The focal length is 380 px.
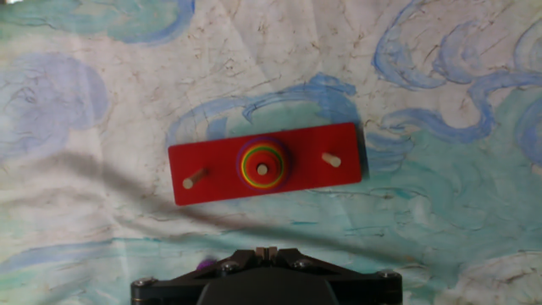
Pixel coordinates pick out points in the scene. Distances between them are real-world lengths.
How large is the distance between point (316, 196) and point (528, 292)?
0.229 metres

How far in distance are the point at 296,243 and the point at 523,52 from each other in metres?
0.286

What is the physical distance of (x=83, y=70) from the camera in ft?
1.220

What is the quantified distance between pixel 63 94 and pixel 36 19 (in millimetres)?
76

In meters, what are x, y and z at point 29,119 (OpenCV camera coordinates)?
(-0.236, -0.028, 0.372)

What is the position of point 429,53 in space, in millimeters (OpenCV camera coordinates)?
(152, -92, 372)

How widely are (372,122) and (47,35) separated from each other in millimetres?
325

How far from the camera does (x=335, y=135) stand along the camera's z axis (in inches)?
14.38

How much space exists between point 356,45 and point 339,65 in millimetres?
26

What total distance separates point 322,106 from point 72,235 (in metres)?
0.275

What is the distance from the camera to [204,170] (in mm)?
360

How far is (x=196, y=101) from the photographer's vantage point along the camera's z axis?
14.74 inches

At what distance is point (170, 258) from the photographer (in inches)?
14.86

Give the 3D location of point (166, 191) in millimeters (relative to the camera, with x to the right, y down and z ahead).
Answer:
(-104, 42, 375)

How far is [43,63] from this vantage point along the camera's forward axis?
37.1 cm

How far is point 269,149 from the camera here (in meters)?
0.330

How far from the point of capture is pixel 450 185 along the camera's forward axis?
37.6cm

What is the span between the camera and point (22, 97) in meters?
0.372
